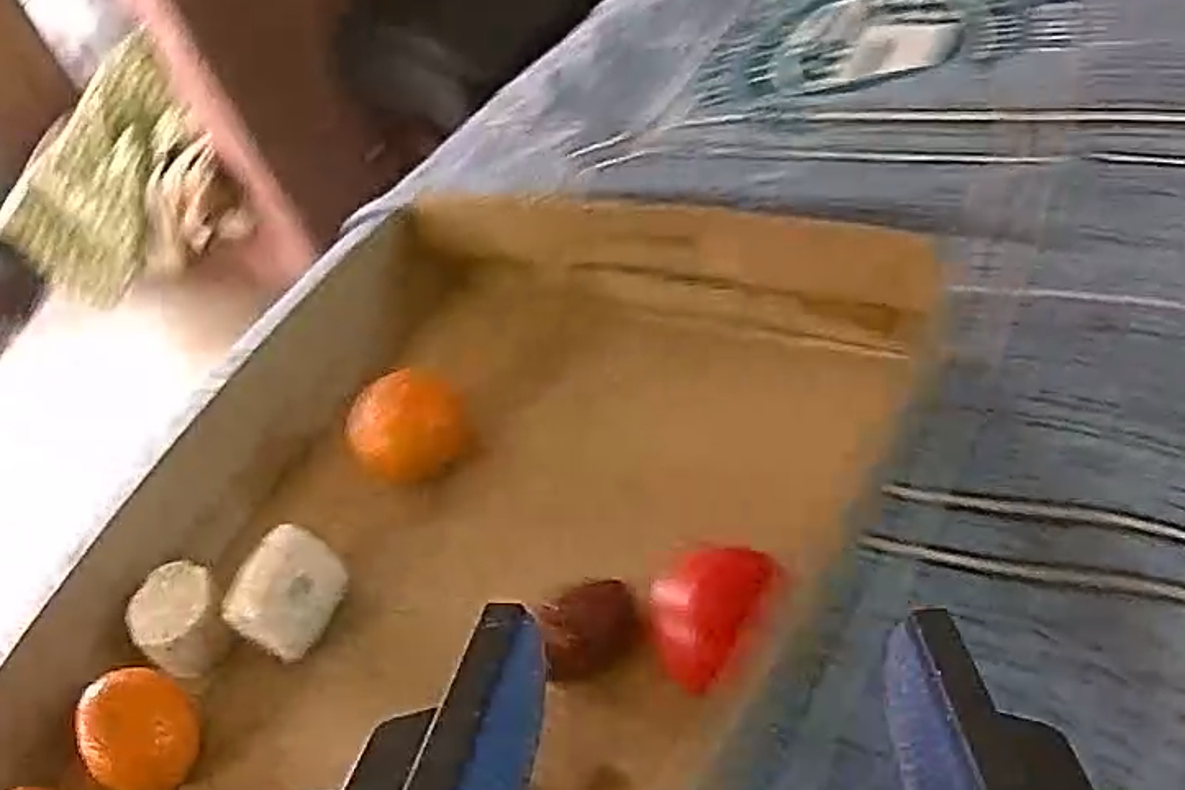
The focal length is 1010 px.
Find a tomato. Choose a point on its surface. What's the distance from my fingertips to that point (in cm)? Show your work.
Where the fingertips would meet: at (716, 648), depth ≈ 12.9 cm
Tomato: at (710, 597), depth ≈ 19.5 cm
Ahead = object depth − fingertip depth = 19.5 − 12.9 = 6.6 cm
Right of the fingertips ≈ -0.1 cm
Down from the fingertips ≈ 0.8 cm
Distance = √(ahead² + right² + down²) = √(6.6² + (-0.1)² + 0.8²) = 6.6 cm
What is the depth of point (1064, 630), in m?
0.194
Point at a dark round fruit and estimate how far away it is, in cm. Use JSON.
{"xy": [592, 626], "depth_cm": 21.1}
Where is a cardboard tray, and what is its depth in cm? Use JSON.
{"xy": [674, 382], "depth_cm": 27.7}
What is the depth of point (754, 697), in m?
0.171
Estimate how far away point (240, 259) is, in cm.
177.2
